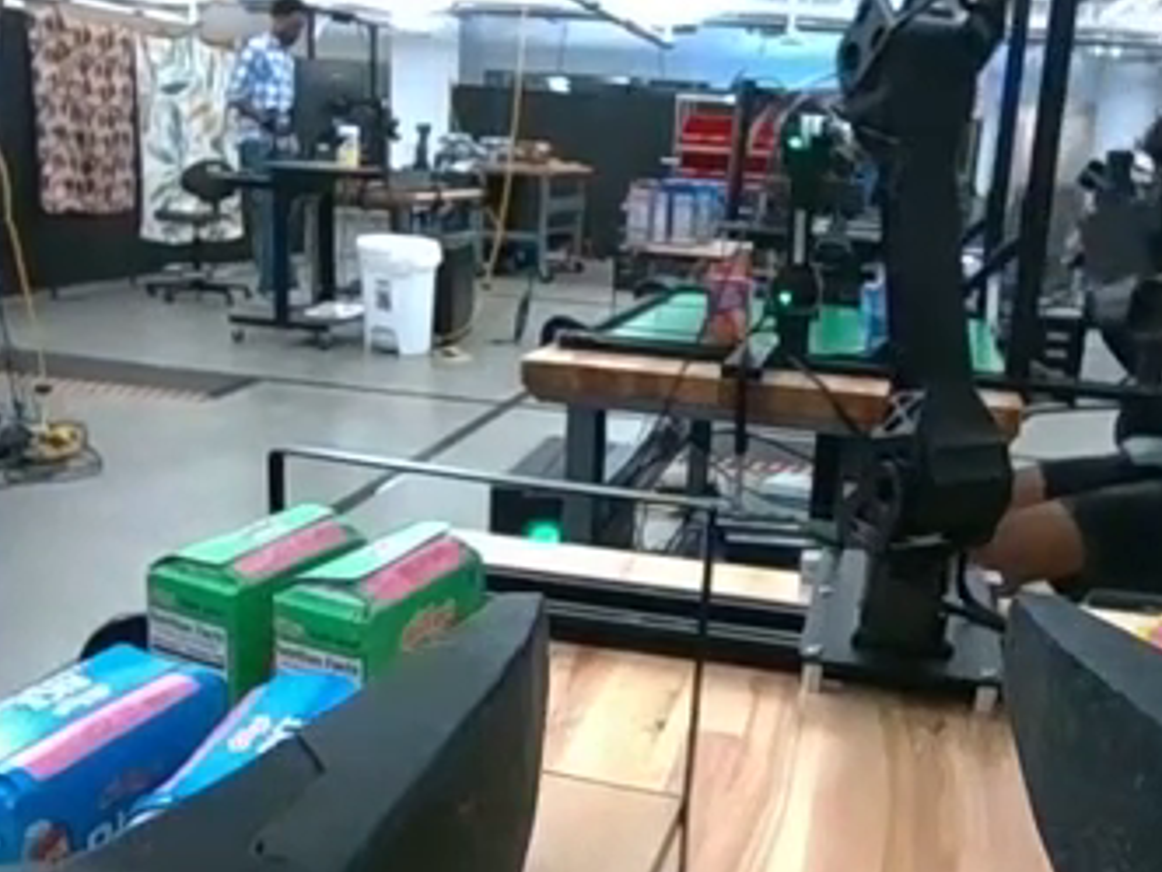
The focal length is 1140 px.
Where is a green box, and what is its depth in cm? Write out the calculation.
Location: (397, 590)
Edges: (279, 661), (473, 550)
Apparent size = sqrt((473 - 279)**2 + (661 - 550)**2) = 224 px
Actual size ~ 7.9 cm
Depth = focal length * actual size / apparent size = 1140 * 7.9 / 224 = 40.2 cm
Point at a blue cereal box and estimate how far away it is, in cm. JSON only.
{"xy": [8, 793], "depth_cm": 25.1}
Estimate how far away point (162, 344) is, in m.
5.021
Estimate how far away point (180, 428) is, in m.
3.870
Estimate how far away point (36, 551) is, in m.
2.771
